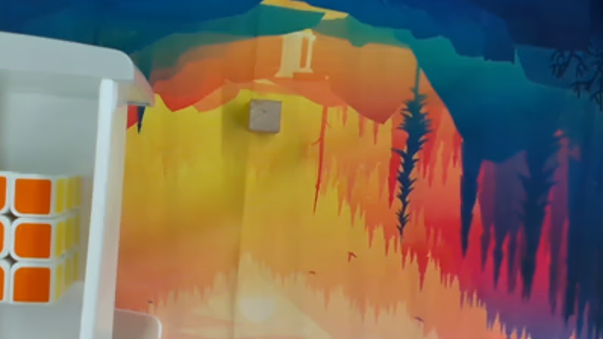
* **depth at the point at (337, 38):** 18.3 inches
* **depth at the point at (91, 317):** 10.5 inches
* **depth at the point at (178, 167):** 17.8 inches
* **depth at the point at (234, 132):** 17.9 inches
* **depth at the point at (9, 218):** 11.2 inches
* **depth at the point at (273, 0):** 18.1 inches
